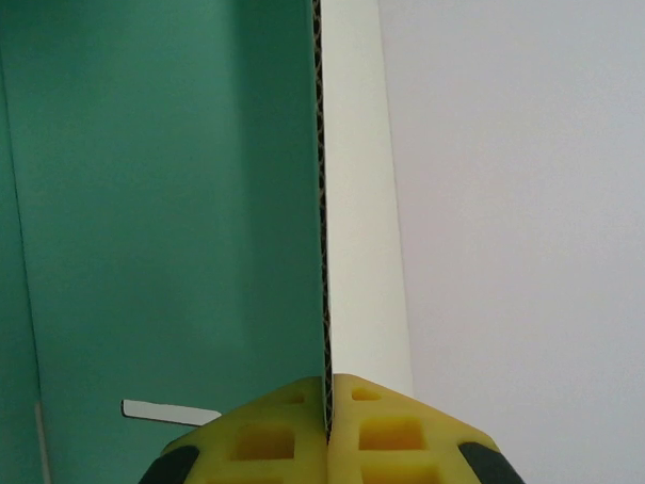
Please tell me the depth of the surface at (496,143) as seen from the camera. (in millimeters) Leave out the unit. 431
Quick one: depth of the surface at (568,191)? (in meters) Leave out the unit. 0.411
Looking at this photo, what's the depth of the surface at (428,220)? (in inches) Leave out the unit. 19.3
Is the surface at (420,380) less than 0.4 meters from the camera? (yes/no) No.
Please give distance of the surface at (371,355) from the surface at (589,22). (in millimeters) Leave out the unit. 365
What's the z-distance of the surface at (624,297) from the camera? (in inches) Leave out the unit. 16.3
